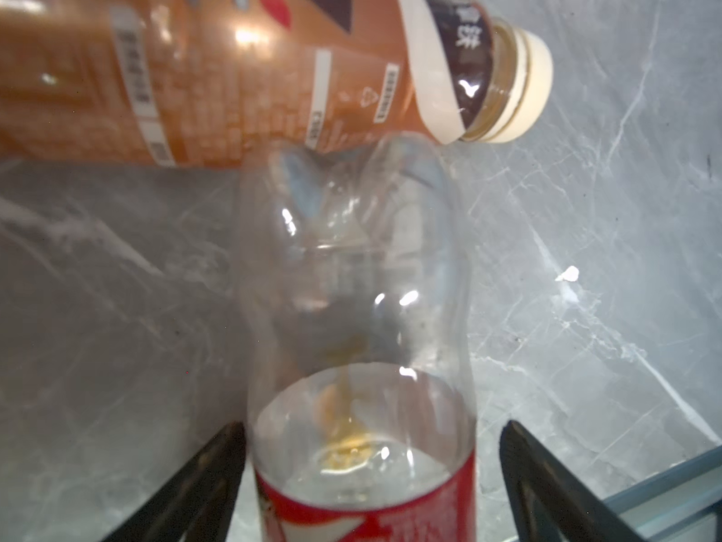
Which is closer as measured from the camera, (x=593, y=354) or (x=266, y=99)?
(x=266, y=99)

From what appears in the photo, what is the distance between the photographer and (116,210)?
0.316 ft

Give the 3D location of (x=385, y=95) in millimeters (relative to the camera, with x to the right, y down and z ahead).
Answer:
(6, -40, 74)

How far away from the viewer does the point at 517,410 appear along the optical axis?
5.66 inches

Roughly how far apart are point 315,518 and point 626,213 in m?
0.180

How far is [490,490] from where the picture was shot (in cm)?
14.6

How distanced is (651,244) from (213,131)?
0.203 metres

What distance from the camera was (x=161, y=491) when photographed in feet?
0.228

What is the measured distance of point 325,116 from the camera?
0.230 ft

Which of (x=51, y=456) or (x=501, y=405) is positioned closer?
(x=51, y=456)

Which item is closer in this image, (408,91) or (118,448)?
(408,91)

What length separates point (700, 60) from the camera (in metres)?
0.146

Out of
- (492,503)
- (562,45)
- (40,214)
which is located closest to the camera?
(40,214)

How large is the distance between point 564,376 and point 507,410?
35mm

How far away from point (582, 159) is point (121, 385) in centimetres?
20.1

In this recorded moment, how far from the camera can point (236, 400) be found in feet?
0.366

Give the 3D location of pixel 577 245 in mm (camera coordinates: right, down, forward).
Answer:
(103, -12, 140)

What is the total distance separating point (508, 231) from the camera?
0.428ft

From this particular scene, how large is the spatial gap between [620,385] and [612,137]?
0.395 ft

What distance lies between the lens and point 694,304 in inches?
6.53

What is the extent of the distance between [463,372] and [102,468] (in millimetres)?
134

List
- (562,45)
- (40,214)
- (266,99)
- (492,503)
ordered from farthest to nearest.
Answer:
(492,503) > (562,45) > (40,214) > (266,99)

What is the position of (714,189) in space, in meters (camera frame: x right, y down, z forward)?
(0.196, -0.042, 0.159)
